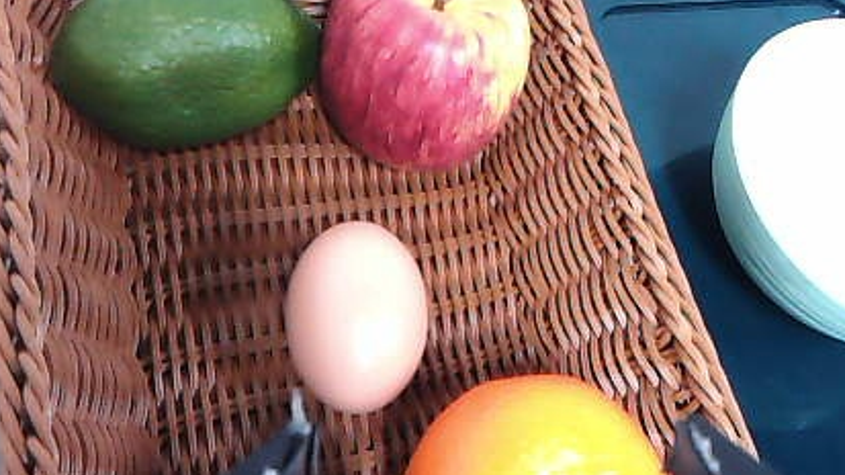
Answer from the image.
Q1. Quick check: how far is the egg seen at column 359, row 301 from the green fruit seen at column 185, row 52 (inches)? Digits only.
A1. 3.7

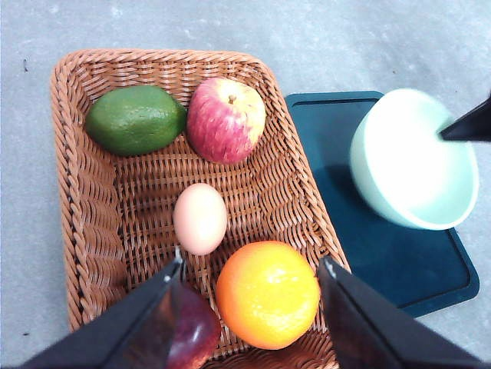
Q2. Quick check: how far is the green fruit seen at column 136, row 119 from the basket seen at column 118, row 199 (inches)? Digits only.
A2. 2.9

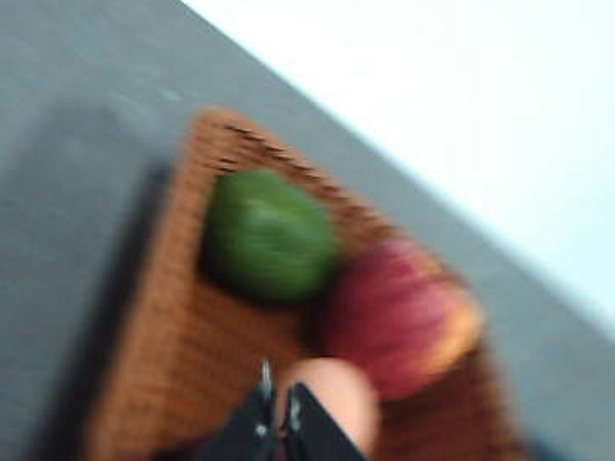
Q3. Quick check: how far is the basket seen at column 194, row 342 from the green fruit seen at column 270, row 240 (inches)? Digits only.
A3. 2.4

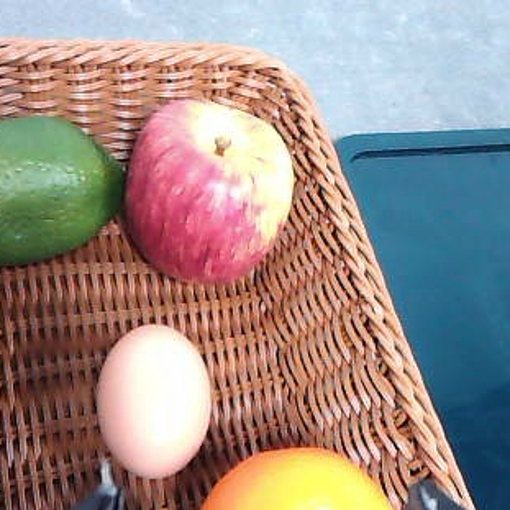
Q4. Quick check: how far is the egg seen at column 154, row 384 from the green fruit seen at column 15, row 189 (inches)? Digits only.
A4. 3.6

